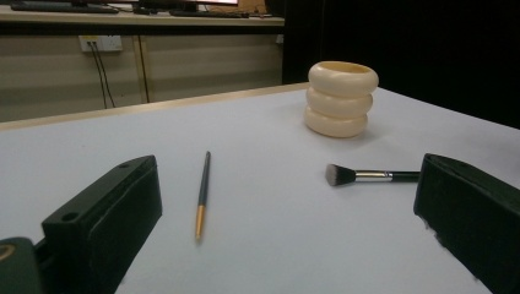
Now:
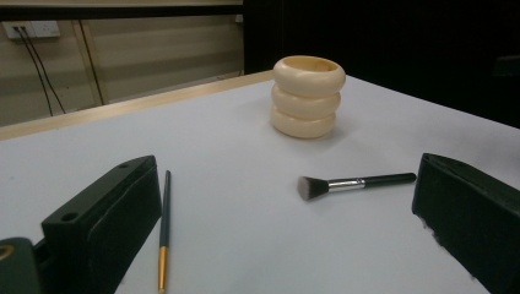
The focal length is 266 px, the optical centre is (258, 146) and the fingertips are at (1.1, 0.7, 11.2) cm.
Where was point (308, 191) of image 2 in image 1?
[335, 177]
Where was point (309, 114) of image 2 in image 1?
[342, 113]
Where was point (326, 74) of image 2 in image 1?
[359, 75]
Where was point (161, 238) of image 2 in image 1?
[200, 198]
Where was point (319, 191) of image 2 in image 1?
[346, 179]
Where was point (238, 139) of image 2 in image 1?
[272, 133]
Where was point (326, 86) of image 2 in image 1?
[359, 86]
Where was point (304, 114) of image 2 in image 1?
[337, 113]
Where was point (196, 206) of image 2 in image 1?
[231, 181]
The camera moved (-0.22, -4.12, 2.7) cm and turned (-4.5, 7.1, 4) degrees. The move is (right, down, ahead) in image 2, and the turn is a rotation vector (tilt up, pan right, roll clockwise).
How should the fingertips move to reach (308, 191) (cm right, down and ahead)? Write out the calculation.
Same point in image 1: (335, 177)
Lens distortion: small
With the camera's turn undone = (335, 177) rotated by (4.5, -7.1, -4) degrees = (301, 151)
Shift in y = 151 - 191 = -40 px
Pixels from centre = 151 - 146 = 5 px
Depth = (focal length * move down - pixels from centre * move ahead) / shift = (266 * (-4.12) - 5 * 2.7) / (-40) = (-1095.92 - 13.5) / (-40) = -1109.42 / (-40) = 27.7 cm
Right of the camera = (x - centre x) * depth / focal length = (308 - 258) * 27.7 / 266 = 5.2 cm
Down from the camera = (y - centre y) * depth / focal length = (191 - 146) * 27.7 / 266 = 4.7 cm
From the fingertips = (right, down, depth) - fingertips = (5.2, 4.7, 27.7) - (1.1, 0.7, 11.2) = (4.1, 4.0, 16.5) cm
Would closing now pinch that exact spot? no
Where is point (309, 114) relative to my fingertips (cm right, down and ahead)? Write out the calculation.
Same point in image 1: (342, 113)
Lens distortion: small
With the camera's turn undone = (342, 113) rotated by (4.5, -7.1, -4) degrees = (305, 88)
Shift in y = 88 - 114 = -26 px
Pixels from centre = 88 - 146 = -58 px
Depth = (focal length * move down - pixels from centre * move ahead) / shift = (266 * (-4.12) - (-58) * 2.7) / (-26) = (-1095.92 - (-156.6)) / (-26) = -939.32 / (-26) = 36.1 cm
Right of the camera = (x - centre x) * depth / focal length = (309 - 258) * 36.1 / 266 = 6.9 cm
Down from the camera = (y - centre y) * depth / focal length = (114 - 146) * 36.1 / 266 = -4.3 cm
From the fingertips = (right, down, depth) - fingertips = (6.9, -4.3, 36.1) - (1.1, 0.7, 11.2) = (5.8, -5.0, 24.9) cm
Would closing now pinch that exact spot? no
